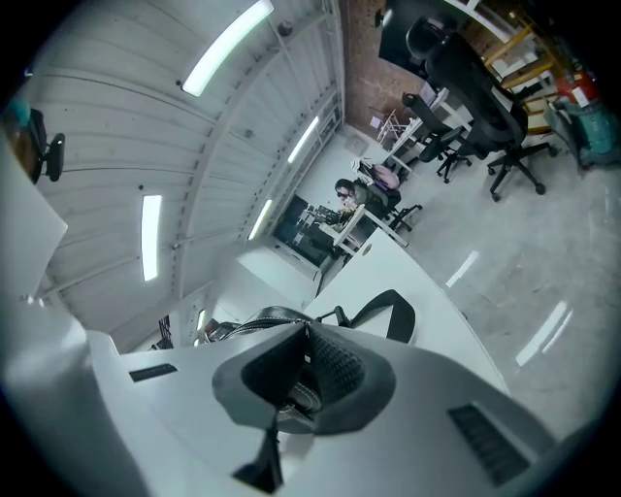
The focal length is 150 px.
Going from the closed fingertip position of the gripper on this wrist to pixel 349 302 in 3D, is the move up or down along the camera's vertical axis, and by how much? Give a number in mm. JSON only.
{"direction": "down", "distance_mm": 98}

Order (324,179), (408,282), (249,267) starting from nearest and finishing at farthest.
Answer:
1. (408,282)
2. (249,267)
3. (324,179)

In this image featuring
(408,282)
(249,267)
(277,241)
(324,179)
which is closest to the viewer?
(408,282)

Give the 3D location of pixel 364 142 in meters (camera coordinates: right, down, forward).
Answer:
(1.621, -3.207, 3.623)

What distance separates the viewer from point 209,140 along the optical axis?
4.595 ft

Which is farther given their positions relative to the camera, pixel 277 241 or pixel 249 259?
pixel 277 241

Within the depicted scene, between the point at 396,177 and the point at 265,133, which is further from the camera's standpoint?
the point at 265,133

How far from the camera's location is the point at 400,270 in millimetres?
273

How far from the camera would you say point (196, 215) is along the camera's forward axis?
208.7cm

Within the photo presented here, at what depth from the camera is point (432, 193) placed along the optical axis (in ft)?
5.375

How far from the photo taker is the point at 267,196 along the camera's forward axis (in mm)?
3498

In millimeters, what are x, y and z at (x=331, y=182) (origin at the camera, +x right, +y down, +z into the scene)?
(646, -2035, 4112)

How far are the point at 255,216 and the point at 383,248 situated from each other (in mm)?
3796

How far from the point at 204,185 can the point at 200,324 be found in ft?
13.863

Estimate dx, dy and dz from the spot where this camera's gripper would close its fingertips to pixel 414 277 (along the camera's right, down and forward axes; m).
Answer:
(0.187, -0.007, 0.111)

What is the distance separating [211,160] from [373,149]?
4.220 meters

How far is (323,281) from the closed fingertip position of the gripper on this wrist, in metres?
4.504

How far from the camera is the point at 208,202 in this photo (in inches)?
85.53

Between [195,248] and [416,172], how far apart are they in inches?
196.29

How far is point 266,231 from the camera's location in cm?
472.9

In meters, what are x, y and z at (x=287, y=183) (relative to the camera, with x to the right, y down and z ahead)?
(-0.633, -1.904, 3.972)

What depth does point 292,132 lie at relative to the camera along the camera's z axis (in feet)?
9.255

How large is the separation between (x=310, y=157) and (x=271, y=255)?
3210mm

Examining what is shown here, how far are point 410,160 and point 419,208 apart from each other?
8.400 ft

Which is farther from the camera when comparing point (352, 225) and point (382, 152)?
point (382, 152)

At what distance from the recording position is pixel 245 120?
167.5 cm

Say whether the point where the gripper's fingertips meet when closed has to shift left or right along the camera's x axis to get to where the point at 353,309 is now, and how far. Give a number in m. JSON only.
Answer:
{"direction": "right", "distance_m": 0.119}
